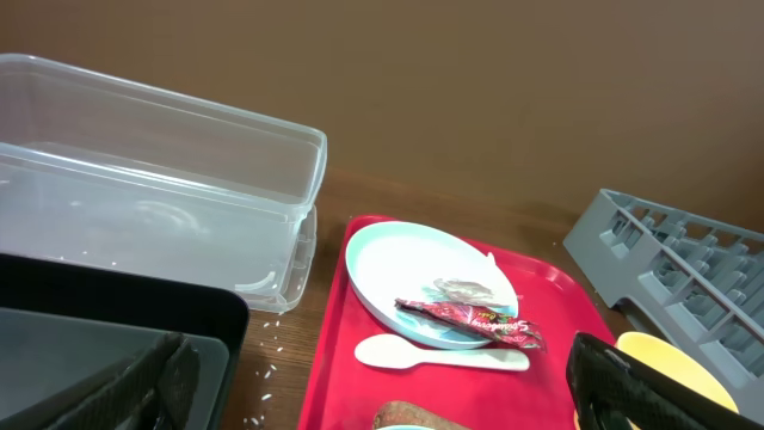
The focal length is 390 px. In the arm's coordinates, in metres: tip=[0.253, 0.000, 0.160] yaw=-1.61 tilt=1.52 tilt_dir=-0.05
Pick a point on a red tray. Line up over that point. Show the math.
Red tray: at (486, 399)
Spot straight below the gripper: below the picture
Error right in the picture ~ 0.136 m
Error up in the picture ~ 0.131 m
Picture right, in the arm's axes = (cos(yaw), sin(yaw)) = (cos(-1.61), sin(-1.61)) = (-0.039, -0.999)
Picture up, in the arm's axes = (-sin(yaw), cos(yaw)) = (0.999, -0.039)
Move = error right * picture right + error up * picture up = 0.136 * (-0.039, -0.999) + 0.131 * (0.999, -0.039) = (0.126, -0.141) m
New position = tip + move = (0.253, 0.000) + (0.126, -0.141) = (0.379, -0.141) m
Length of the move = sqrt(0.126**2 + (-0.141)**2) = 0.189 m
Lined up before the move (within 0.02 m)? 0.189 >= 0.02, so no
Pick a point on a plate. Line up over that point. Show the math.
Plate: at (401, 255)
Spot straight below the gripper: below the picture
Error right in the picture ~ 0.069 m
Error up in the picture ~ 0.297 m
Picture right, in the arm's axes = (cos(yaw), sin(yaw)) = (cos(-1.61), sin(-1.61)) = (-0.039, -0.999)
Picture up, in the arm's axes = (-sin(yaw), cos(yaw)) = (0.999, -0.039)
Move = error right * picture right + error up * picture up = 0.069 * (-0.039, -0.999) + 0.297 * (0.999, -0.039) = (0.294, -0.081) m
New position = tip + move = (0.253, 0.000) + (0.294, -0.081) = (0.547, -0.081) m
Length of the move = sqrt(0.294**2 + (-0.081)**2) = 0.305 m
Lined up before the move (within 0.02 m)? 0.305 >= 0.02, so no
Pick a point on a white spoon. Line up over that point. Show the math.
White spoon: at (386, 351)
Spot straight below the gripper: below the picture
Error right in the picture ~ 0.052 m
Error up in the picture ~ 0.154 m
Picture right, in the arm's axes = (cos(yaw), sin(yaw)) = (cos(-1.61), sin(-1.61)) = (-0.039, -0.999)
Picture up, in the arm's axes = (-sin(yaw), cos(yaw)) = (0.999, -0.039)
Move = error right * picture right + error up * picture up = 0.052 * (-0.039, -0.999) + 0.154 * (0.999, -0.039) = (0.152, -0.058) m
New position = tip + move = (0.253, 0.000) + (0.152, -0.058) = (0.405, -0.058) m
Length of the move = sqrt(0.152**2 + (-0.058)**2) = 0.163 m
Lined up before the move (within 0.02 m)? 0.163 >= 0.02, so no
